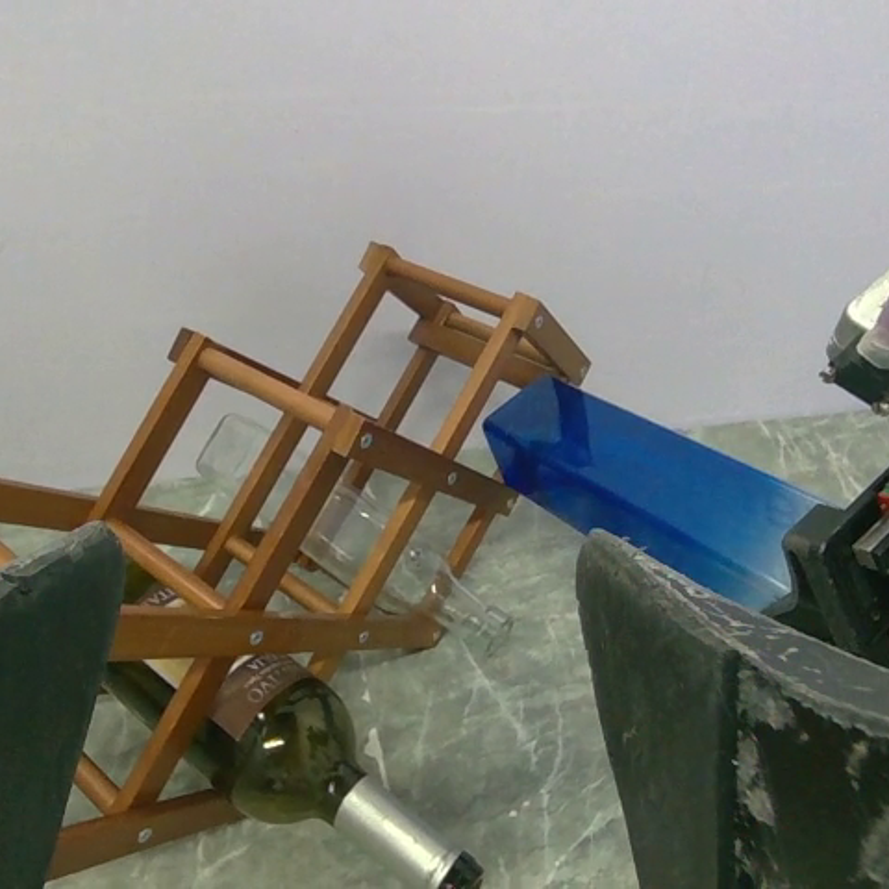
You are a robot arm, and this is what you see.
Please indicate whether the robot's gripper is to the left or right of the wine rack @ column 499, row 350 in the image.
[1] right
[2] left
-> 2
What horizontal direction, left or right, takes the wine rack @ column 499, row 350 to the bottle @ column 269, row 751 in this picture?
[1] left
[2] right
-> 1
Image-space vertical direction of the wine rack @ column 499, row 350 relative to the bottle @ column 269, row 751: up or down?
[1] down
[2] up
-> 2
